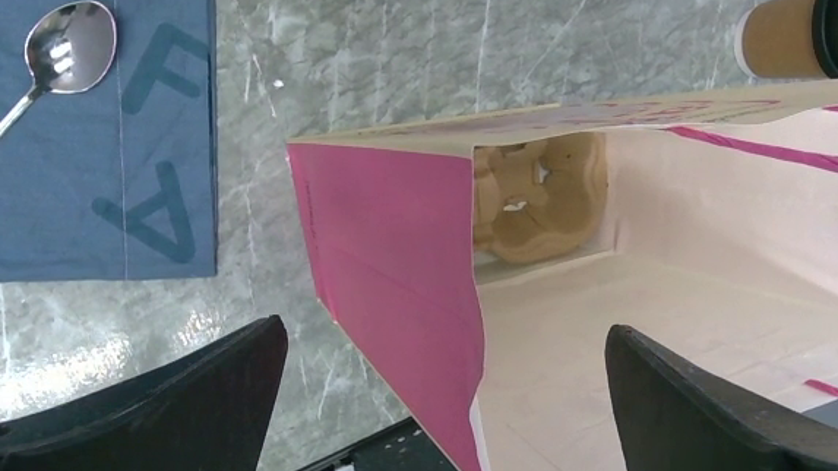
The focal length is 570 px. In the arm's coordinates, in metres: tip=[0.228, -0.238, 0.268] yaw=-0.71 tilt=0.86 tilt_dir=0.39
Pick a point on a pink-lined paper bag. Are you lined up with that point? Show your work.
Pink-lined paper bag: pixel (765, 240)
Going straight down, the gripper lands at: (443, 333)
Gap right in the picture ≈ 0.209 m
Gap up in the picture ≈ 0.012 m
Picture right, in the arm's axes = (cos(yaw), sin(yaw)) = (cos(-0.71), sin(-0.71)) = (0.758, -0.652)
Picture up, in the arm's axes = (-sin(yaw), cos(yaw)) = (0.652, 0.758)
Move = gap right × picture right + gap up × picture up = 0.209 × (0.758, -0.652) + 0.012 × (0.652, 0.758) = (0.166, -0.127) m
Target = tip + move = (0.228, -0.238) + (0.166, -0.127) = (0.394, -0.365) m
Length of the move = √(0.166² + (-0.127)²) = 0.209 m
Lined up (within 0.02 m)? 0.209 ≥ 0.02, so no
